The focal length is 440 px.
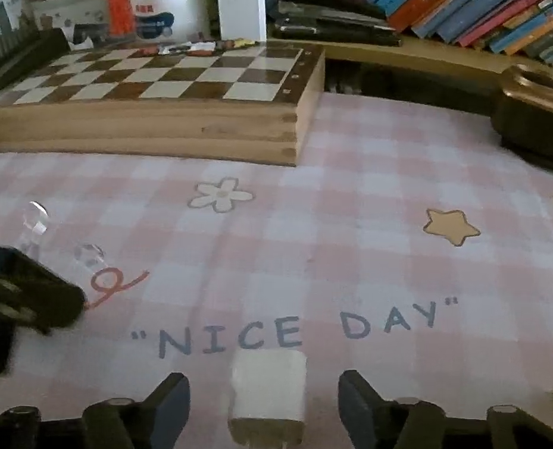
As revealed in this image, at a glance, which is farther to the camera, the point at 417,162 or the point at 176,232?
the point at 417,162

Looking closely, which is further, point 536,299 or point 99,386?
point 536,299

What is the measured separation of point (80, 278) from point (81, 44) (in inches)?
16.49

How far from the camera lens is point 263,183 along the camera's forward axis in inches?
11.25

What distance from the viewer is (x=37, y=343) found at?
18.7 cm

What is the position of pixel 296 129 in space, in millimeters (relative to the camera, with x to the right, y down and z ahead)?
(13, -61, 284)

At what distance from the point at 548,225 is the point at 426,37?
277mm

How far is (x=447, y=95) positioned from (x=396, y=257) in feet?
0.84

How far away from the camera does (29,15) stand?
1.885 ft

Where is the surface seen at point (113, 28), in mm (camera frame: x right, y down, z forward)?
(-169, -212, 418)

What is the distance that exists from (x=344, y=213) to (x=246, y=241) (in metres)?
0.06

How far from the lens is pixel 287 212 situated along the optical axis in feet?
0.86

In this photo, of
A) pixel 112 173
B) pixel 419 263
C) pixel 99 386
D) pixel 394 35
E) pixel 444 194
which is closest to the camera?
pixel 99 386

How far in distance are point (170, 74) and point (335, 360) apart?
0.25 meters

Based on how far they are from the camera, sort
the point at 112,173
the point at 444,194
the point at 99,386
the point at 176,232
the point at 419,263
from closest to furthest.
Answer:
the point at 99,386
the point at 419,263
the point at 176,232
the point at 444,194
the point at 112,173

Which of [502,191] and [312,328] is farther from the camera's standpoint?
[502,191]

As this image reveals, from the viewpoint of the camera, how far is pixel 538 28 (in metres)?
0.40

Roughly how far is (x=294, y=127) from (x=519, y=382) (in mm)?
199

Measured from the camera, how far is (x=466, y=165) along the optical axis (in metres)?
0.31

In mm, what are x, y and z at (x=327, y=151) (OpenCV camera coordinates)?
(37, -53, 317)

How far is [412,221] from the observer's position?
255 mm

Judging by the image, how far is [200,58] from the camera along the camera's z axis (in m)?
0.35

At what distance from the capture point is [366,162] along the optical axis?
0.31m
